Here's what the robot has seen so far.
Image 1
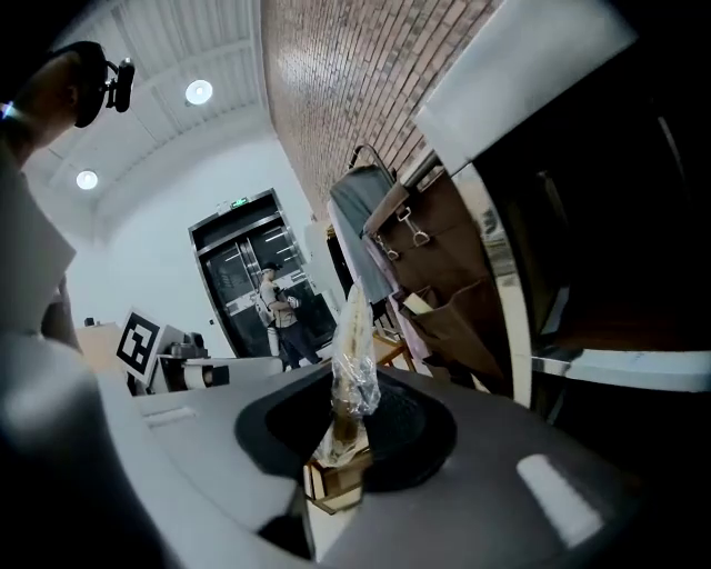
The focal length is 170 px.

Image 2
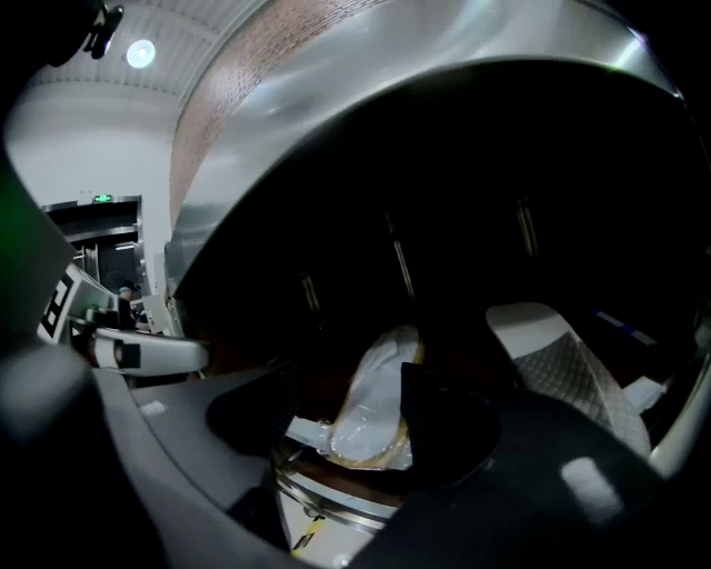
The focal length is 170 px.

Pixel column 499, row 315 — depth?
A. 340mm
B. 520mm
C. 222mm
C
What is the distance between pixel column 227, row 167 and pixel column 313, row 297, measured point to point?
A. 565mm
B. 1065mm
A
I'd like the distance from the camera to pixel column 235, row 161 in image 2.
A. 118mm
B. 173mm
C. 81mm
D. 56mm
C
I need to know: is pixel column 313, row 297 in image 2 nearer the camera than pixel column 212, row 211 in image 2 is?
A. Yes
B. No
B
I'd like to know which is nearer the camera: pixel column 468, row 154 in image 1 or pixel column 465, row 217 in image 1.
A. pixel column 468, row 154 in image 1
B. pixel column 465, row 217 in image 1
A
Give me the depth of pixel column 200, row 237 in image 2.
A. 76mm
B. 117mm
B
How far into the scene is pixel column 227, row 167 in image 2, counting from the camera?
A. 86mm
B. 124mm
A
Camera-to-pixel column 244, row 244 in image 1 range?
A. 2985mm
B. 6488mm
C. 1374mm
A
